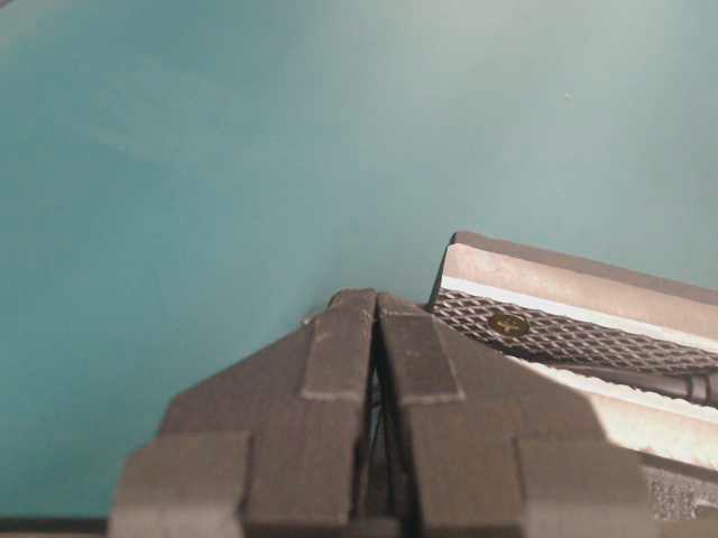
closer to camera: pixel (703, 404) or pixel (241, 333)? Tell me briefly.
Should be pixel (703, 404).
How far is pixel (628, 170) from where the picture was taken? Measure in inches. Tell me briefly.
Maybe 10.2 inches.
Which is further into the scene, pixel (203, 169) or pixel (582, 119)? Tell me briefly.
The more distant is pixel (582, 119).
